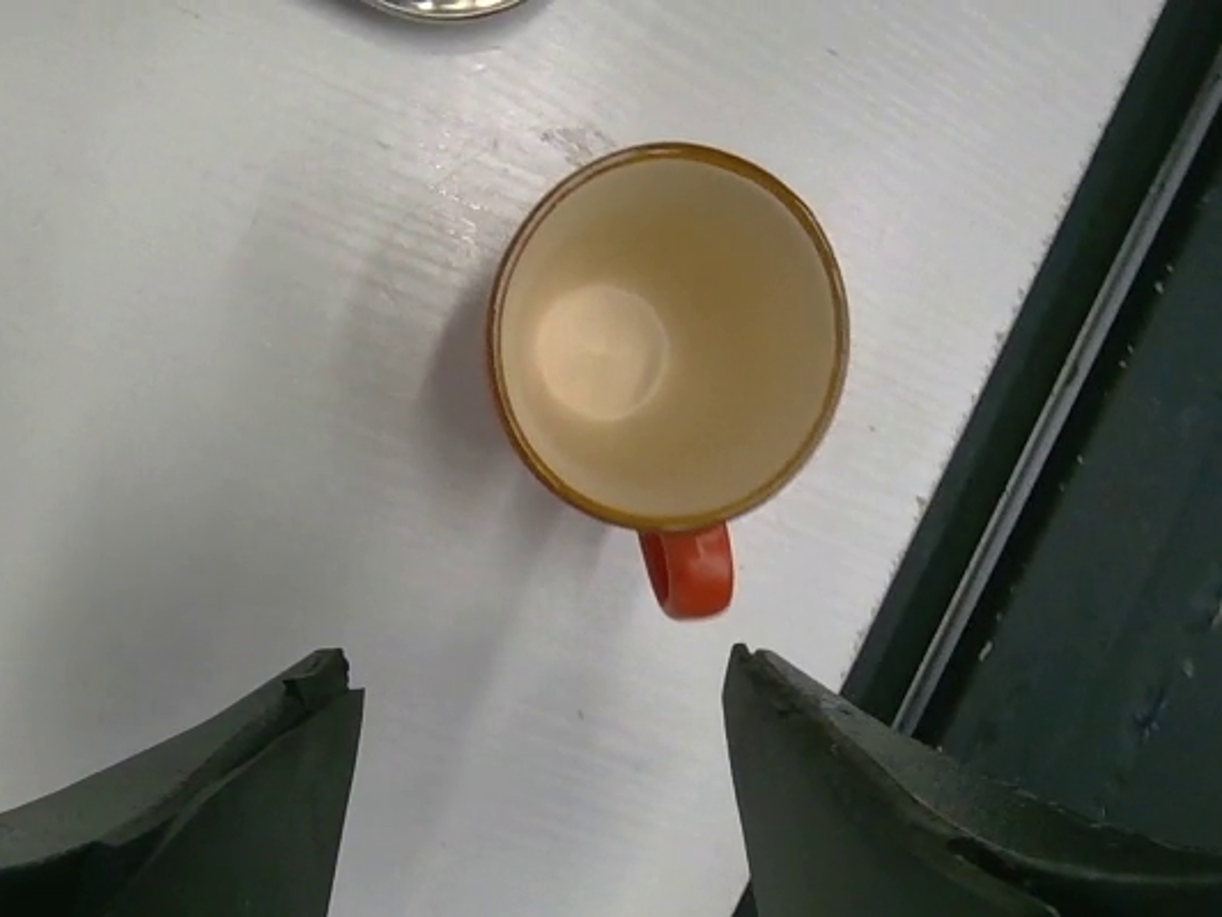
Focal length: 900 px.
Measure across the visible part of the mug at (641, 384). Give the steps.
Physical size ≈ 6.4 cm
Edge pixels: (574, 504), (762, 169)
Size in pixels = √((762 − 574)² + (504 − 169)²) = 384 px
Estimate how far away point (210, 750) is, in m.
0.098
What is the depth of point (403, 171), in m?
0.189
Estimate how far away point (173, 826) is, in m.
0.079
